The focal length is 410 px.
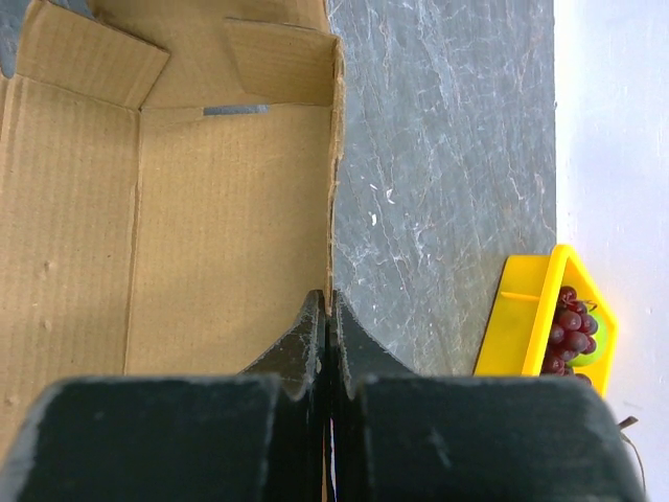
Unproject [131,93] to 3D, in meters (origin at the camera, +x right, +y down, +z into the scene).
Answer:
(-0.091, -0.071, 0.182)

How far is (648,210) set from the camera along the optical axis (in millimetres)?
487

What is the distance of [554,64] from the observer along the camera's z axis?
49.4 cm

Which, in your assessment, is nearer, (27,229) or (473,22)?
(27,229)

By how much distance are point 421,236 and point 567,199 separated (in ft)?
1.06

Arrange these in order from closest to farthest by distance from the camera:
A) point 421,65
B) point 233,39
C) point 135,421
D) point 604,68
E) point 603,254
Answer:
point 135,421 → point 233,39 → point 421,65 → point 604,68 → point 603,254

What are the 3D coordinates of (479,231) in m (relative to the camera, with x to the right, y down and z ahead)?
(0.143, -0.019, 0.399)

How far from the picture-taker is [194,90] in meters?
0.18

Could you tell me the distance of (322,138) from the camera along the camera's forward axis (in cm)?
18.1

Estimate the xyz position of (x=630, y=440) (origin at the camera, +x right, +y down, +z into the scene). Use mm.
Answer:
(411, 261, 558)

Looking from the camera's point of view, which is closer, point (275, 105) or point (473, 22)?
point (275, 105)

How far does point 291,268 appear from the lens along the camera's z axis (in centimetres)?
18.3

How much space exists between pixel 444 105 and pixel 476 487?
35.7 centimetres

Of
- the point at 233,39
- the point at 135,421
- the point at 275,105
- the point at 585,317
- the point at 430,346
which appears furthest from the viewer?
the point at 585,317

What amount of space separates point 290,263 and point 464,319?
0.853 feet

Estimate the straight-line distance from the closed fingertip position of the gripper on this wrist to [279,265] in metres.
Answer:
0.04

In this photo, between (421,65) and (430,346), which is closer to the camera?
(421,65)

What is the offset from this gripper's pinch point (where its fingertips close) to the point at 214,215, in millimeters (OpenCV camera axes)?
(-53, -35, 42)

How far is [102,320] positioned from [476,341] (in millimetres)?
341

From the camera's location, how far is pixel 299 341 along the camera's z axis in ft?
0.32

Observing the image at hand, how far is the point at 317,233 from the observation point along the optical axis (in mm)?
179

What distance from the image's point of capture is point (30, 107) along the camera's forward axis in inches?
6.29

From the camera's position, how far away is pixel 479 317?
411 mm

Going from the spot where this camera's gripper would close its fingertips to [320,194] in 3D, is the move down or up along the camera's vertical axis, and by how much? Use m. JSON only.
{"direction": "up", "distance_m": 0.044}

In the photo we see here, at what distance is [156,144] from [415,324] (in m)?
0.24

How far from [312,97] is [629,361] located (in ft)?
1.91

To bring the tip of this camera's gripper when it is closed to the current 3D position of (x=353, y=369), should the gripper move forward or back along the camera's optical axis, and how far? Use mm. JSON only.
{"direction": "back", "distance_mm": 70}
